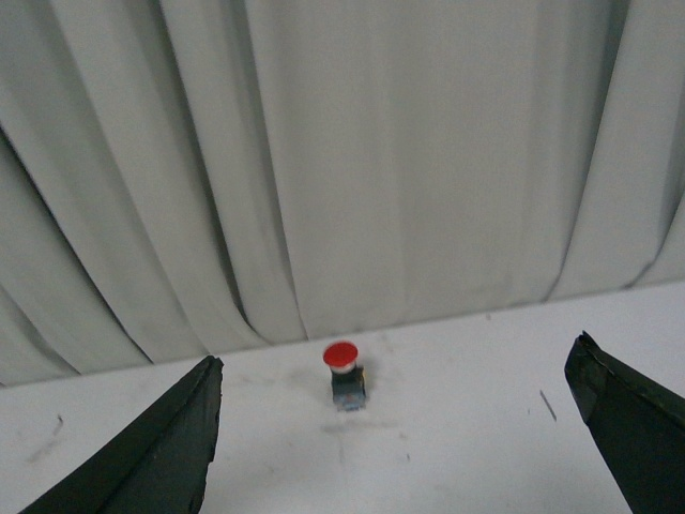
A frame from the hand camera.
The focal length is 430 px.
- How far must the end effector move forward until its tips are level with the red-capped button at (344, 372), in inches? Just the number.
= 10.3
